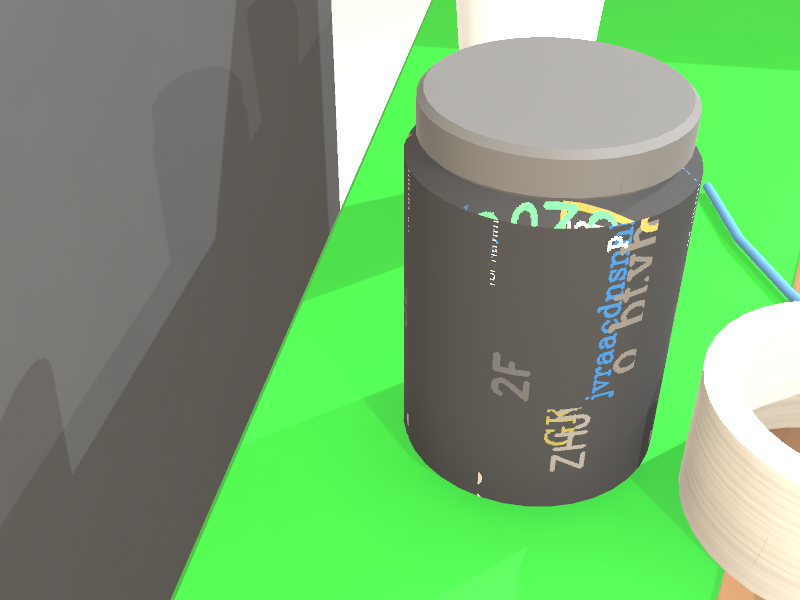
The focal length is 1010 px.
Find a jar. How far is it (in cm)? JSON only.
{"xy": [543, 262], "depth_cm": 26.8}
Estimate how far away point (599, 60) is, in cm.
30.0
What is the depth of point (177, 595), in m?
0.301
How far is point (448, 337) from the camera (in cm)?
29.7
